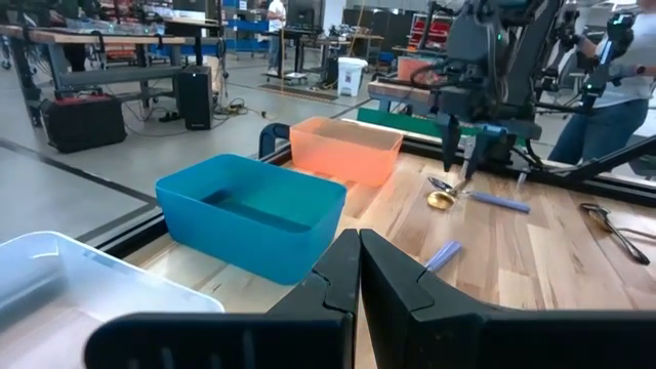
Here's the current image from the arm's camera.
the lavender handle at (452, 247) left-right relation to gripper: right
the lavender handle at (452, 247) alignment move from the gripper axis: right 14 cm / down 15 cm
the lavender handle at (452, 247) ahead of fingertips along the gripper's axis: 26 cm
